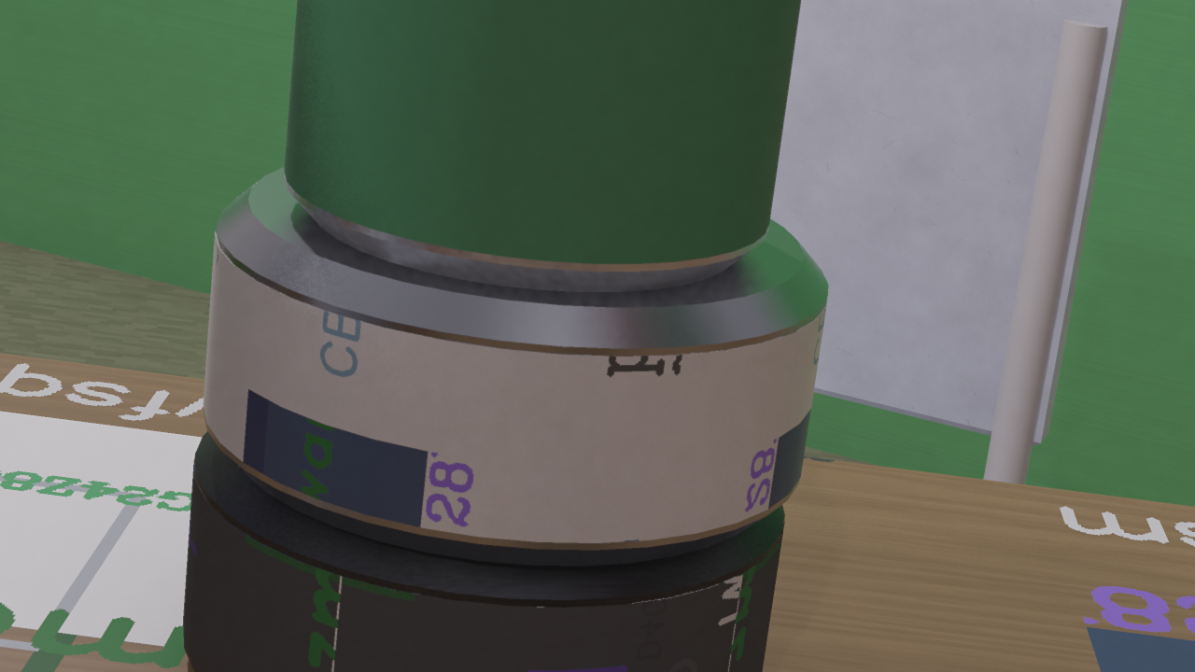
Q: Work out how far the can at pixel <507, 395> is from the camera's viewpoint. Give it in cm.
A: Maybe 29.4 cm.
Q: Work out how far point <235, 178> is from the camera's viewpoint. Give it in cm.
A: Maybe 340.4 cm.
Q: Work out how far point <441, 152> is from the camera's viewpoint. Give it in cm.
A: Maybe 29.3 cm.
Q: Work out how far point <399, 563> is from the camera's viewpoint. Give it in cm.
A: Maybe 30.7 cm.
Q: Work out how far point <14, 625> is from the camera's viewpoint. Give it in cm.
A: Maybe 35.1 cm.
